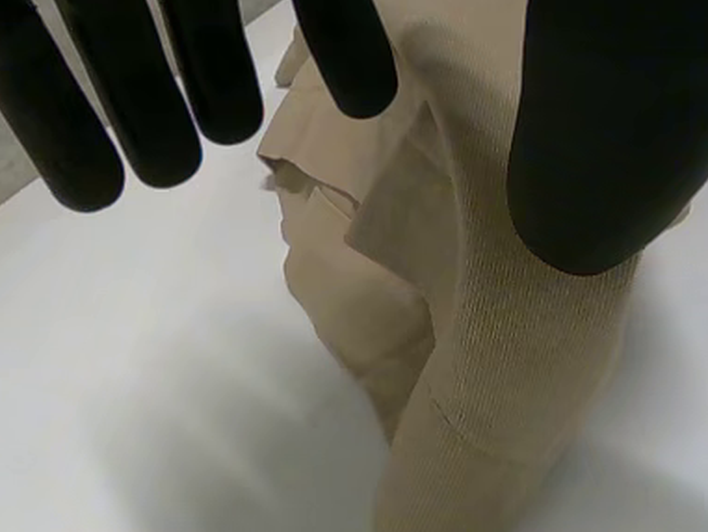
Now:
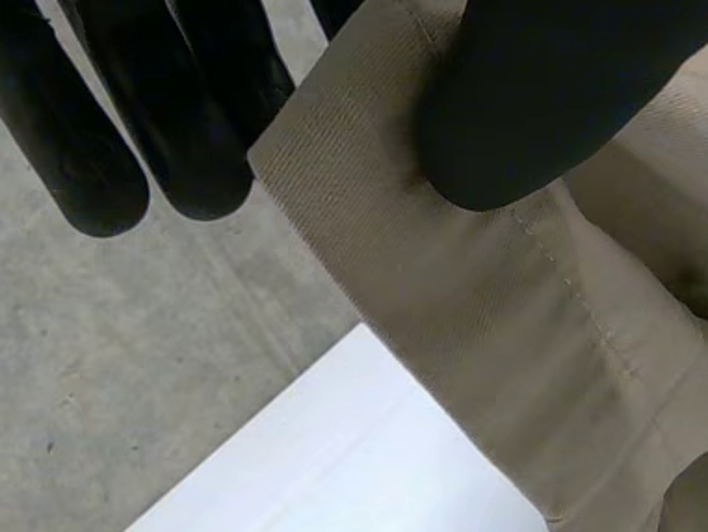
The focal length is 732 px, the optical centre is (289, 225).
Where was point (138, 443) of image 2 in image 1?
out of view
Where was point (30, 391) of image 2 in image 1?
out of view
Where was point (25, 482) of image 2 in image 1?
out of view
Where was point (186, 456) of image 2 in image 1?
[22, 170]
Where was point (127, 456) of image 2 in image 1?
out of view
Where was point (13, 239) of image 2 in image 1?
out of view
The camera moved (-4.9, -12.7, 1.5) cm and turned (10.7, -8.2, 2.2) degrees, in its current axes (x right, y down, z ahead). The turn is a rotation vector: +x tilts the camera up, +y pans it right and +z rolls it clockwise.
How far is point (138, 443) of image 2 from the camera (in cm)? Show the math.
In image 1: out of view, so can't triangulate
Depth ≈ 64.6 cm
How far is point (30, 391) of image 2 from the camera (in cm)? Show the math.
In image 1: out of view, so can't triangulate
Depth ≈ 61.3 cm
